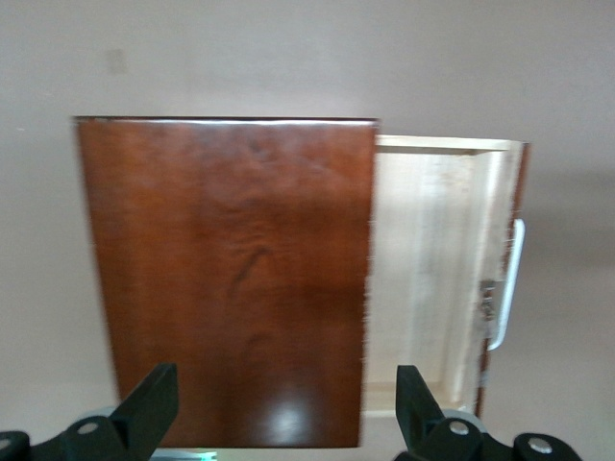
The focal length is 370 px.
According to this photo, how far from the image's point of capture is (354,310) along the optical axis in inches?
14.06

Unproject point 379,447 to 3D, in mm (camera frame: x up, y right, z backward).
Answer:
(-379, 122, -659)

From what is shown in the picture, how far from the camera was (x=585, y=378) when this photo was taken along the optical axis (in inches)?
24.47

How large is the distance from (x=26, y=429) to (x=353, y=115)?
759 millimetres

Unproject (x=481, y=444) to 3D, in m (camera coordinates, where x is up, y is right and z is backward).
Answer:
(-0.056, 0.046, -0.098)

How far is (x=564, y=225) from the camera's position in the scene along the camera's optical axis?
21.74 inches

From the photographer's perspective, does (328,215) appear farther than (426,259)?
No

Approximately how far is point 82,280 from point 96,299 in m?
0.036

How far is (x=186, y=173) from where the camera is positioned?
0.321 metres

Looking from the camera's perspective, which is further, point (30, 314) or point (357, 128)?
point (30, 314)

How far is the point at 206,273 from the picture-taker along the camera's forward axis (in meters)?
0.347

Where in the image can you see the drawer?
(431, 278)

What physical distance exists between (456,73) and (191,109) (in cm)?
36.2

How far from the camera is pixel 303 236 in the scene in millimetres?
337

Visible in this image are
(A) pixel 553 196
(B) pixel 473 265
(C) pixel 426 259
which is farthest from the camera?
(A) pixel 553 196

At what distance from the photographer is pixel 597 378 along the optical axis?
622 millimetres

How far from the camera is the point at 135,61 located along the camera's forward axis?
0.491 meters

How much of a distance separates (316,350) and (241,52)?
38.6 centimetres
